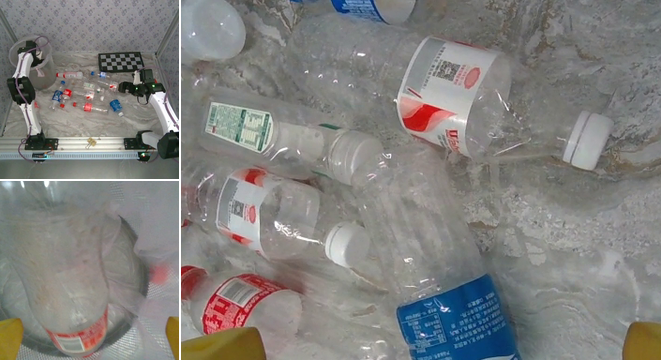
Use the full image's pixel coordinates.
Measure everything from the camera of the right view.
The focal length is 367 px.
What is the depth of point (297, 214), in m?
0.275
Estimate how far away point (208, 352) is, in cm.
7.5
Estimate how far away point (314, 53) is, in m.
0.322
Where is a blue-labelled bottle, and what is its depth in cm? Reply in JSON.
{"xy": [463, 354], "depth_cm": 20.3}
